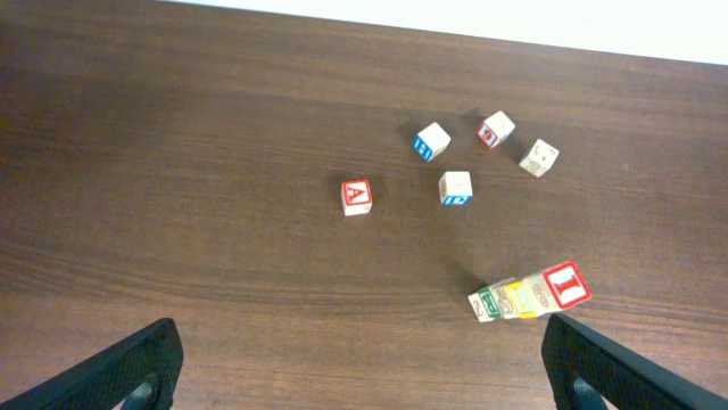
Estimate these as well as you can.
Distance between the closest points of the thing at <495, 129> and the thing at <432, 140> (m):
0.054 metres
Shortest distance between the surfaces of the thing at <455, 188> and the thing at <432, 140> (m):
0.028 metres
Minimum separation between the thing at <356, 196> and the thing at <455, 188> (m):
0.088 metres
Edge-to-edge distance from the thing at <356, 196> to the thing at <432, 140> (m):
0.087 metres
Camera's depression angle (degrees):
68°
